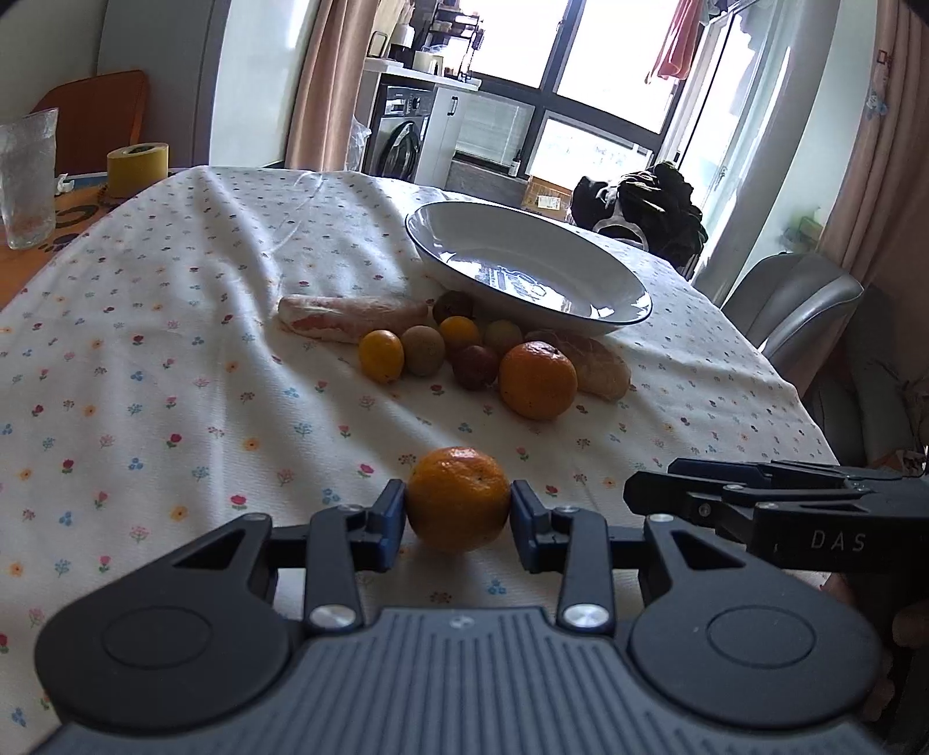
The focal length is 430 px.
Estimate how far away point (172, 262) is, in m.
0.25
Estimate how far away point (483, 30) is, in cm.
205.9
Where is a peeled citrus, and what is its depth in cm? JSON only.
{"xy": [598, 363], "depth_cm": 26.6}
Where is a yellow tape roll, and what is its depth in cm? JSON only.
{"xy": [138, 169], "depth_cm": 33.4}
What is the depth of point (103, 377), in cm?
16.5
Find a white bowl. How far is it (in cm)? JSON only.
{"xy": [581, 302], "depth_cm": 35.9}
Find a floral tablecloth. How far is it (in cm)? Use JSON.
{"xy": [146, 349], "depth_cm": 18.9}
